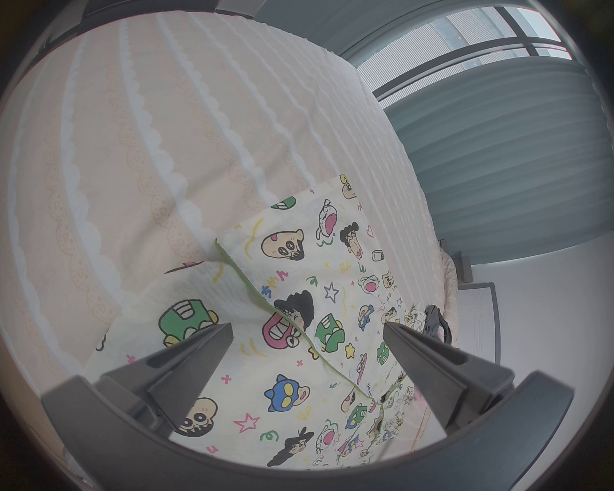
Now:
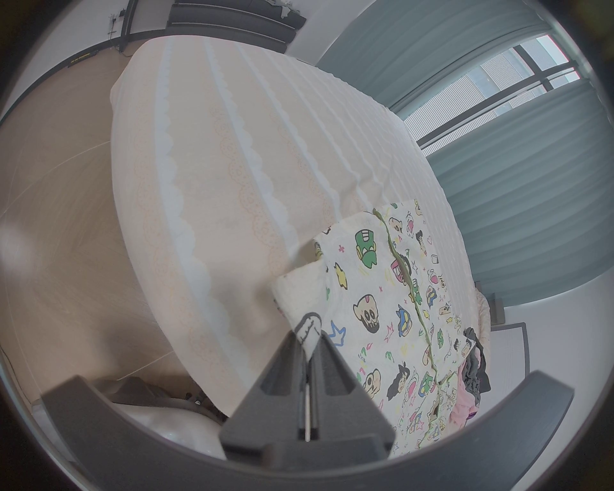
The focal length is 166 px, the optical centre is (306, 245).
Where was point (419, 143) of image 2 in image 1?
[376, 93]
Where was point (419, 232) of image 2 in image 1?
[350, 226]
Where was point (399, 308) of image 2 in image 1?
[279, 386]
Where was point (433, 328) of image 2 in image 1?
[367, 351]
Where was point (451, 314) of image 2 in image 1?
[400, 313]
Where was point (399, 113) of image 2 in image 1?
[352, 60]
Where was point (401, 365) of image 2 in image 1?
[297, 433]
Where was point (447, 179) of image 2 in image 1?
[407, 134]
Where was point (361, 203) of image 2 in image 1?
[181, 238]
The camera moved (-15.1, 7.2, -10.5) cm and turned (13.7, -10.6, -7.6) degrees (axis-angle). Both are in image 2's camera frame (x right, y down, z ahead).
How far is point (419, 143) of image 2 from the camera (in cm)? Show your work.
Same point in image 1: (376, 93)
Lens distortion: too large to triangulate
Estimated depth ≈ 120.3 cm
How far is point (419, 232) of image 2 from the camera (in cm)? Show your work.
Same point in image 1: (350, 226)
Lens distortion: too large to triangulate
Estimated depth ≈ 33.2 cm
